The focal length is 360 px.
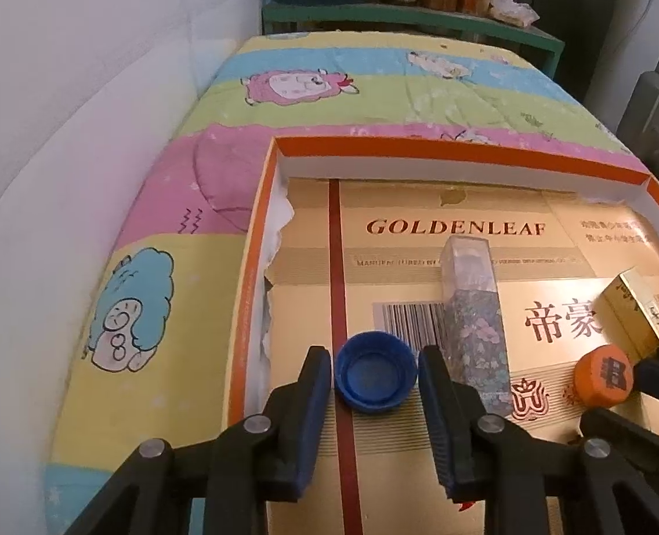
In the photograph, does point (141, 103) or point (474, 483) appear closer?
point (474, 483)

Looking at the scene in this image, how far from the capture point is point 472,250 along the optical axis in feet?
0.49

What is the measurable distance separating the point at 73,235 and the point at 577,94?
244.2 centimetres

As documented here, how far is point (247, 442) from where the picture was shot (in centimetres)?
7.5

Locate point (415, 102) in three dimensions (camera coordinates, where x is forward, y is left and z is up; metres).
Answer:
(0.310, -0.079, 0.160)

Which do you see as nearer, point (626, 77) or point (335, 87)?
point (335, 87)

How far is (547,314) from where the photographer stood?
0.15 metres

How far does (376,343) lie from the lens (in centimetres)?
13.5

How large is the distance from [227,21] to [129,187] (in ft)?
1.20

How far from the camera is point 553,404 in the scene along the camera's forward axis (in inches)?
4.88

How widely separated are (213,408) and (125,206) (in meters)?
0.16

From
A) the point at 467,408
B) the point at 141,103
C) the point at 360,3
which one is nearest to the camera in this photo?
the point at 467,408

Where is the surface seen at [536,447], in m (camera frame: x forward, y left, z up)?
(0.063, -0.045, -0.042)

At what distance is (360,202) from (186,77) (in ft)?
0.83

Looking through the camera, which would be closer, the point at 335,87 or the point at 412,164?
the point at 412,164

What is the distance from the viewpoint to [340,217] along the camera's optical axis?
0.649 ft

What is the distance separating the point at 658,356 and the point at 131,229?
0.31m

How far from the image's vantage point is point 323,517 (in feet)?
0.34

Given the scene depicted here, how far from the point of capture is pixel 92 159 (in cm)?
17.7

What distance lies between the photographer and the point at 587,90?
1592 mm

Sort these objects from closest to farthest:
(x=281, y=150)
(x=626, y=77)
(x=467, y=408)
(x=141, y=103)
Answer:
(x=467, y=408) < (x=281, y=150) < (x=141, y=103) < (x=626, y=77)

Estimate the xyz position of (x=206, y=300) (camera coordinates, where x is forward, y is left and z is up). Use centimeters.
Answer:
(16.5, 6.0, -1.6)

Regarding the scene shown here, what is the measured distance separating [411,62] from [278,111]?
222 mm
